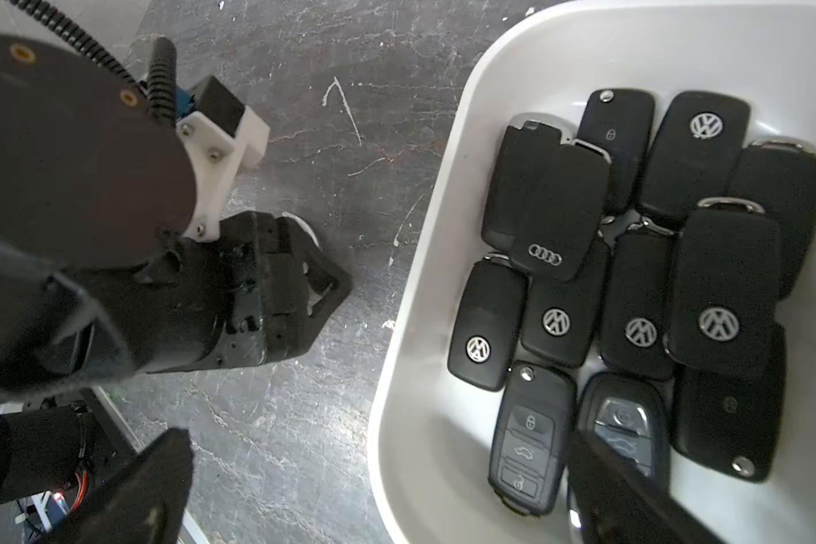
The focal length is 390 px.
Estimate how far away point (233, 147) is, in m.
0.21
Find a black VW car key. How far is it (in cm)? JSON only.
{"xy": [488, 319], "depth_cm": 21.1}
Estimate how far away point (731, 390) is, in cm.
16.2
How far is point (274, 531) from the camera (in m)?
0.26
